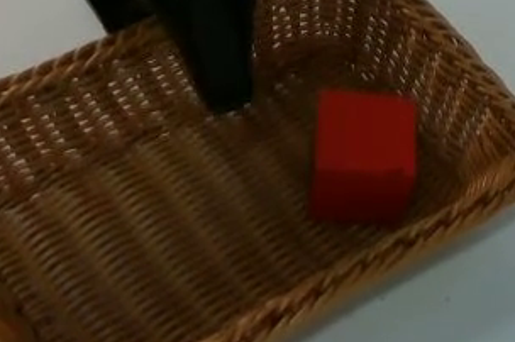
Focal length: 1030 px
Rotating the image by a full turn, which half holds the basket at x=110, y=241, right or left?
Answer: Left
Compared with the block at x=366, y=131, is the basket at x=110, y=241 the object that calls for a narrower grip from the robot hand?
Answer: No
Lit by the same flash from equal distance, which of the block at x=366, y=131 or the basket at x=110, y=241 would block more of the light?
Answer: The basket
